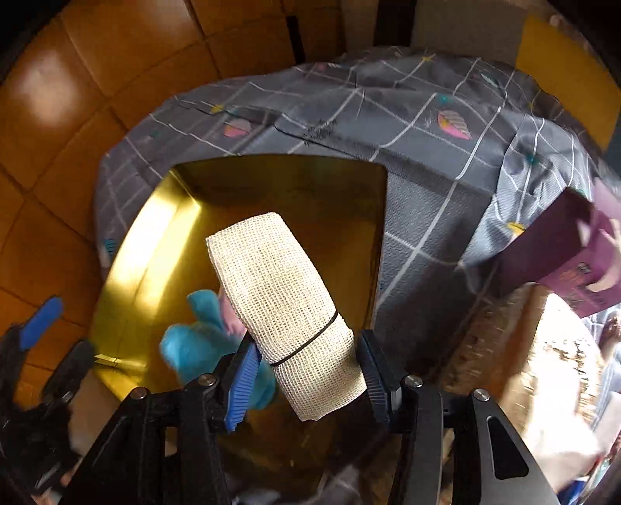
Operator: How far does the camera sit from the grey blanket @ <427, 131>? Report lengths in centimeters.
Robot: 28.4 cm
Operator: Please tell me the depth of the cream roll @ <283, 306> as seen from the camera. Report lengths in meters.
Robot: 0.105 m
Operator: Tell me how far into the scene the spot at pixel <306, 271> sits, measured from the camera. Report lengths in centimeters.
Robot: 11.1 cm
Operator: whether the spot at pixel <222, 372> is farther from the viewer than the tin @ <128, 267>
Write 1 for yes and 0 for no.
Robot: 0
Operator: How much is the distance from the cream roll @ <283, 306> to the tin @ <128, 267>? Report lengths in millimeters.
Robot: 247 mm
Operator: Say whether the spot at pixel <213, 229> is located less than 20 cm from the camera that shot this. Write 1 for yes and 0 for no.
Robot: 0
